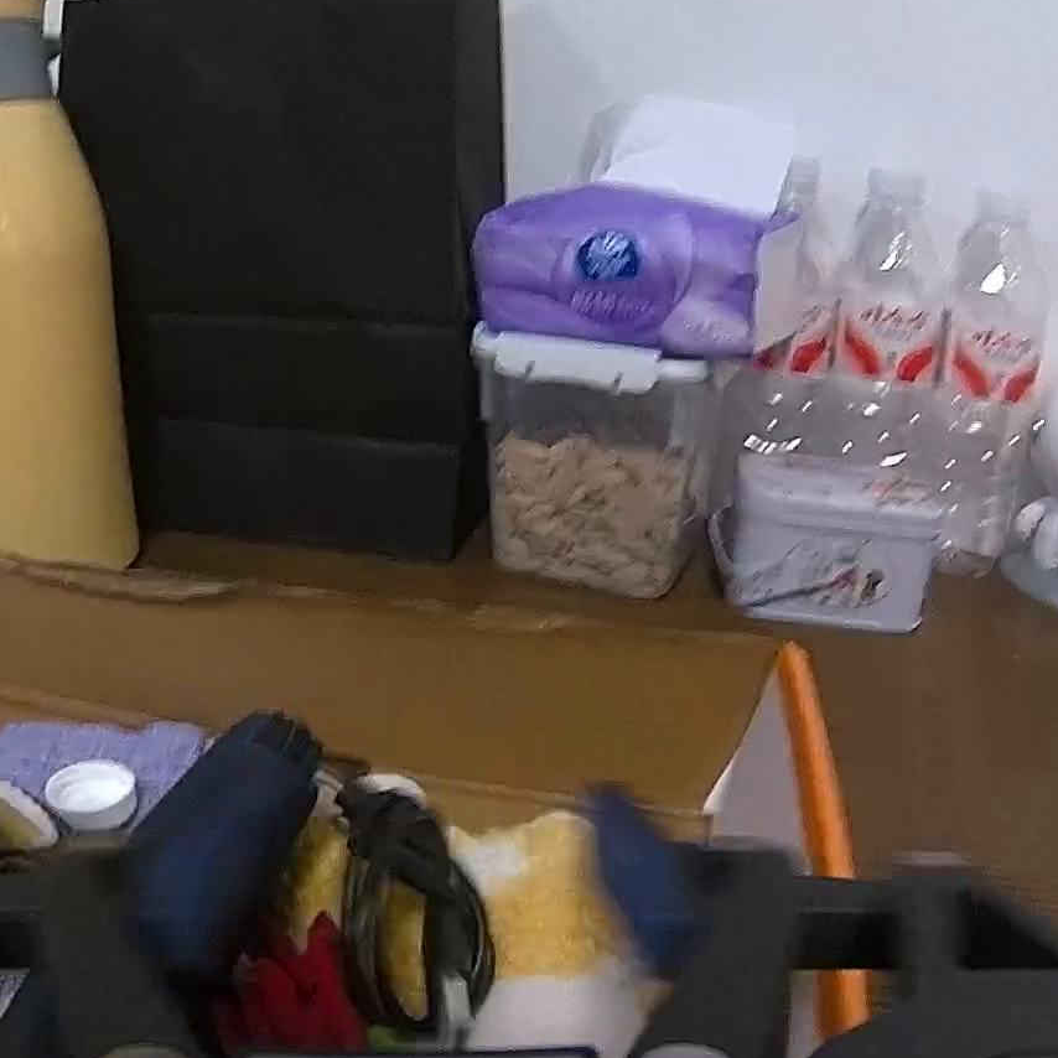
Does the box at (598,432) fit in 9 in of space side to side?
yes
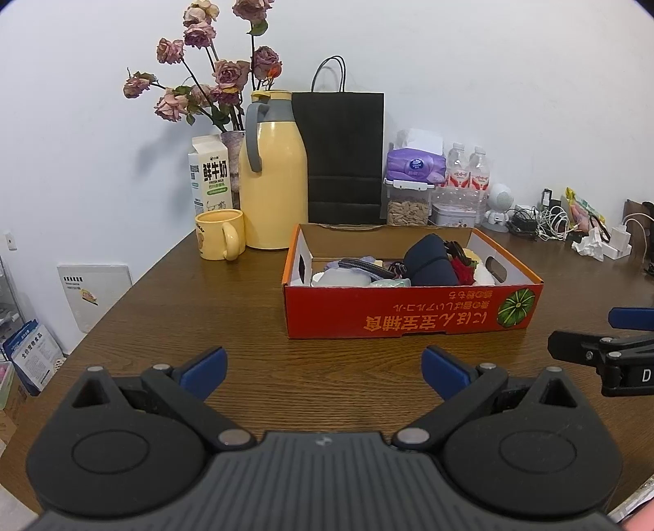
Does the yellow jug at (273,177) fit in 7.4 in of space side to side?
yes
